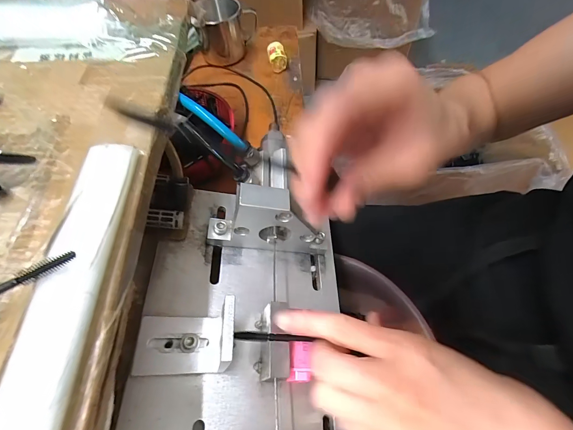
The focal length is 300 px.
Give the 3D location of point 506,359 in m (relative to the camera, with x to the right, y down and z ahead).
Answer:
(0.226, 0.148, 0.301)

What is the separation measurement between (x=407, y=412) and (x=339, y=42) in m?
1.490

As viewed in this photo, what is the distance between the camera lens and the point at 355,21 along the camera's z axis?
123.9cm

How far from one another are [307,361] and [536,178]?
772 mm

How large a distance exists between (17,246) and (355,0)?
1.371 meters

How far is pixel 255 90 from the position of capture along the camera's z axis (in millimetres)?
439

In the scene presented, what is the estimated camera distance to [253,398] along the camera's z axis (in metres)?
0.207

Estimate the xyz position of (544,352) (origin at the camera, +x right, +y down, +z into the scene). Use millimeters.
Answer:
(239, 128, 273)

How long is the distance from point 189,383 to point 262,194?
13.9 cm

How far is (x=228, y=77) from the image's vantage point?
1.469 ft

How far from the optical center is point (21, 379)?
119 mm

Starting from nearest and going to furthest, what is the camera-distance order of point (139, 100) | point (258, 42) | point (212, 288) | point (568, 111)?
point (139, 100), point (212, 288), point (568, 111), point (258, 42)

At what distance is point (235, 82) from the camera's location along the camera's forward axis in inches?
17.47

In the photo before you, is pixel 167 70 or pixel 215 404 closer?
pixel 215 404

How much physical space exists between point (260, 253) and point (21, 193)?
16.7 cm

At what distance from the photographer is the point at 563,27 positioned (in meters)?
0.238

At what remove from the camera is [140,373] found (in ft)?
0.636

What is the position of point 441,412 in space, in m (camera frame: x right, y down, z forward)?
(0.070, 0.090, 0.133)

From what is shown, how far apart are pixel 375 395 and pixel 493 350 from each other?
0.254 metres

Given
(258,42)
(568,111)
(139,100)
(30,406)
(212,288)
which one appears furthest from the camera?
(258,42)

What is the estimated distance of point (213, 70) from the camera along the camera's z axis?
1.471ft

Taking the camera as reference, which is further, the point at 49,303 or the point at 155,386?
the point at 155,386
